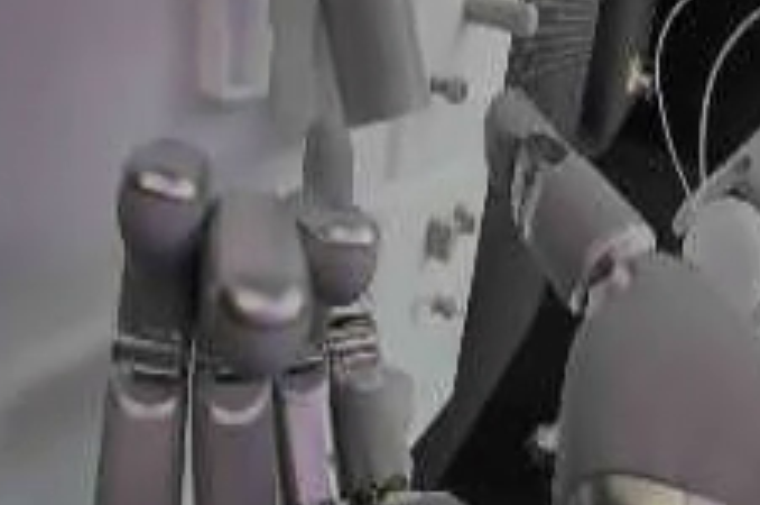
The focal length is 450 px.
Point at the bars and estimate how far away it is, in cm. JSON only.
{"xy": [374, 5], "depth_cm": 14.6}
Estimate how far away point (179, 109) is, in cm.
12.6
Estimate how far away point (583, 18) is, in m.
0.53
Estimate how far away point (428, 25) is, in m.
0.23
